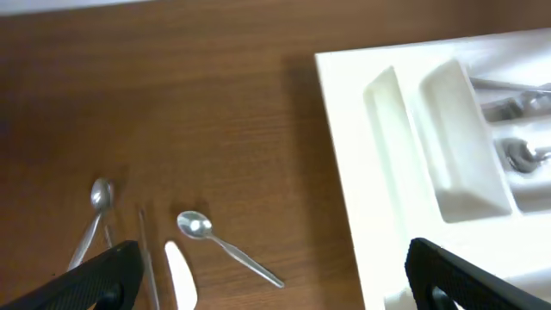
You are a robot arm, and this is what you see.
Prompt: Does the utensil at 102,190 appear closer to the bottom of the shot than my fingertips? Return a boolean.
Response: false

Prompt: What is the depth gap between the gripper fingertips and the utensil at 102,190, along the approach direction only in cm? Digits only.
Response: 20.5

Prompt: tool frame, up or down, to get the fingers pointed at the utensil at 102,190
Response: down

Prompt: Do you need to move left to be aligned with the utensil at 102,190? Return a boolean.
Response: true

